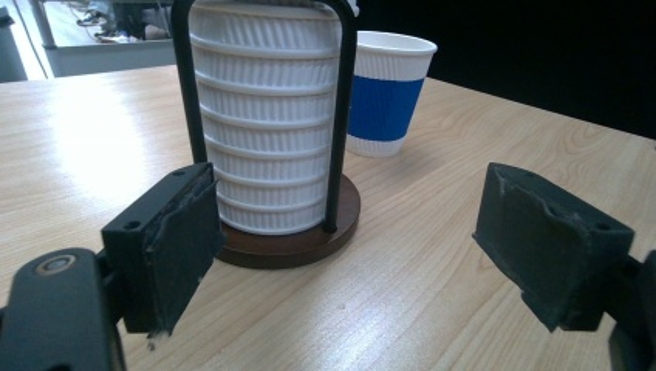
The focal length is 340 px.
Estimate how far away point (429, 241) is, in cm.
20.1
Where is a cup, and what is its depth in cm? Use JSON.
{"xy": [392, 56], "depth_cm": 23.7}
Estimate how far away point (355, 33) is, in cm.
13.0
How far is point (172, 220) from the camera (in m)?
0.078
